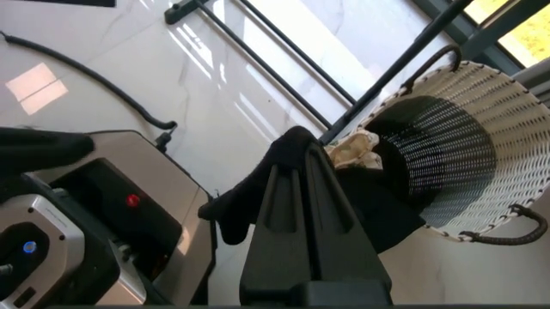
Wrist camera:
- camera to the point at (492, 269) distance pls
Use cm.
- Roughly 88.8 cm from the viewpoint.
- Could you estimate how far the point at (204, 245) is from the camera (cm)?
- Approximately 61.9 cm.
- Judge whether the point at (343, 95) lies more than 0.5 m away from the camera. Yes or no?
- Yes.
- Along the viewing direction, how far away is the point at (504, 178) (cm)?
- It's about 63.8 cm away.
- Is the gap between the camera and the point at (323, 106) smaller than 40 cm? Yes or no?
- No.
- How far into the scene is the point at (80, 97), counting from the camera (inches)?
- It's about 33.9 in away.
